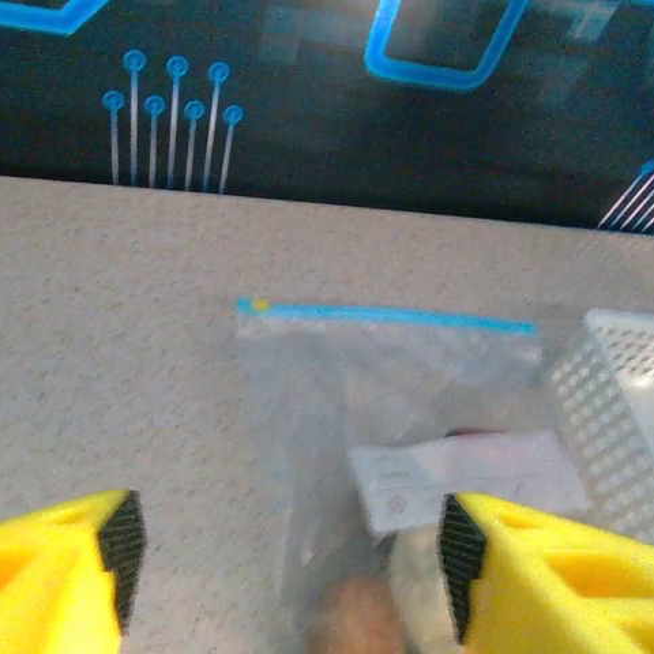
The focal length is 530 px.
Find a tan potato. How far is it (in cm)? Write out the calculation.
Location: (356, 620)
Endpoints: (315, 615), (397, 615)
Size in the image = 397 - 315 = 82 px
Physical size ≈ 5.2 cm
Depth = focal length * physical size / size in the image = 530 * 5.2 / 82 = 33.6 cm
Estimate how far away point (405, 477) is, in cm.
30.8
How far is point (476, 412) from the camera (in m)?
0.46
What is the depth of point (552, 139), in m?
0.58
